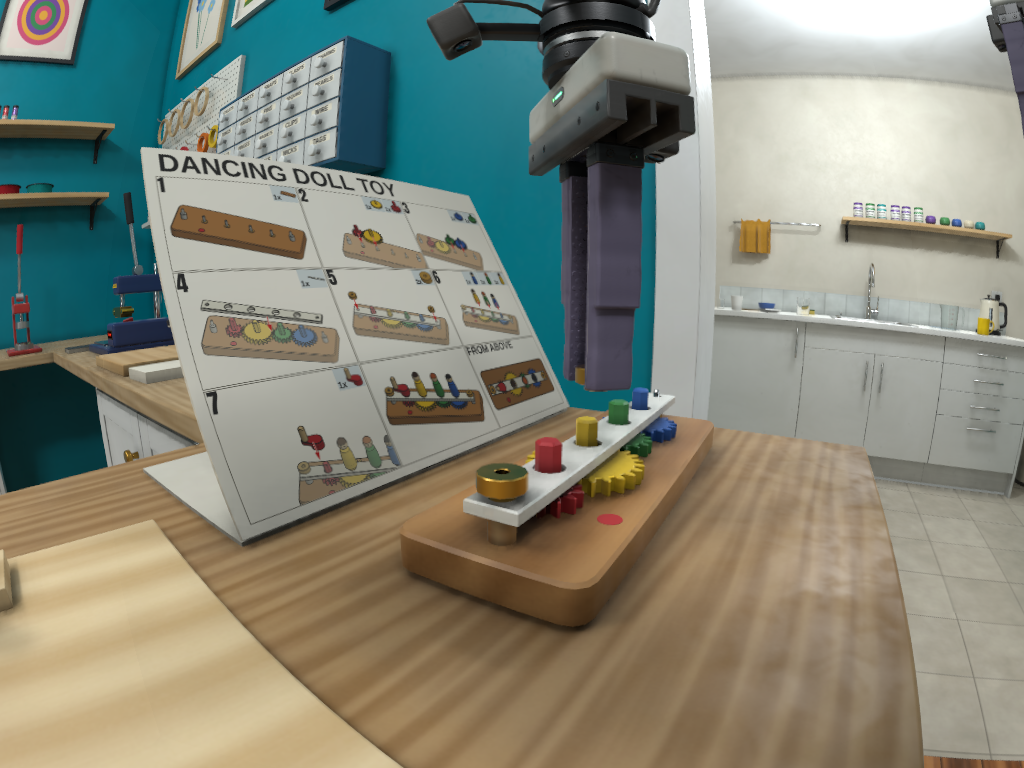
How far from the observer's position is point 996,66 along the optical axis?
68.29 inches

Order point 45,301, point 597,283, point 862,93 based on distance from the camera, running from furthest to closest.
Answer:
point 862,93, point 45,301, point 597,283

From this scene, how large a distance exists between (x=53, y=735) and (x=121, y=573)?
120 mm

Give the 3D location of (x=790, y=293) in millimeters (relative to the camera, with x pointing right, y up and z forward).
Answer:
(1868, 607, 3114)

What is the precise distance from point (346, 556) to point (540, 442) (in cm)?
12.6

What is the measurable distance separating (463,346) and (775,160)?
135.30 inches

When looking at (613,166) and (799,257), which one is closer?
(613,166)

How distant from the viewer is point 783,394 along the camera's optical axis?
273.7 centimetres

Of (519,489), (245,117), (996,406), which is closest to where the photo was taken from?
(519,489)

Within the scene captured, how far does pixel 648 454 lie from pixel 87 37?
2933 mm

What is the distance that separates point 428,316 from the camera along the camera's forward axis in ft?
1.587

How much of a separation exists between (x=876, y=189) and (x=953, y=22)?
1287 mm

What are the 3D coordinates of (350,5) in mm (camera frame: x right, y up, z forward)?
(-462, 1083, 1165)

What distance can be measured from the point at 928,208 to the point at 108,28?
188.64 inches

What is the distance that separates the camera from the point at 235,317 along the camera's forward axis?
0.321 metres

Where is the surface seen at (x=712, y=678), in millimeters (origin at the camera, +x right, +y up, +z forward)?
(79, -116, 173)

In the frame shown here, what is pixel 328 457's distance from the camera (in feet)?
1.110

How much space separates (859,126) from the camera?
2.629 m

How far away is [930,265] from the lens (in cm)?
254.7

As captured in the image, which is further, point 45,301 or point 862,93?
point 862,93

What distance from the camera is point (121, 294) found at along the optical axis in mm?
1249

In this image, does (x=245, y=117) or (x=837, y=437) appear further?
(x=837, y=437)

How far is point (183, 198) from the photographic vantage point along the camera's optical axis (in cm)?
31.6
